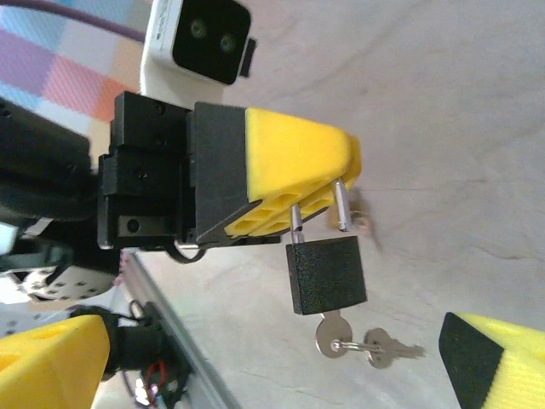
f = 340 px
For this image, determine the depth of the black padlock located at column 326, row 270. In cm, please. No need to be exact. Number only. 13
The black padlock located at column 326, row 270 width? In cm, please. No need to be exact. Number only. 3
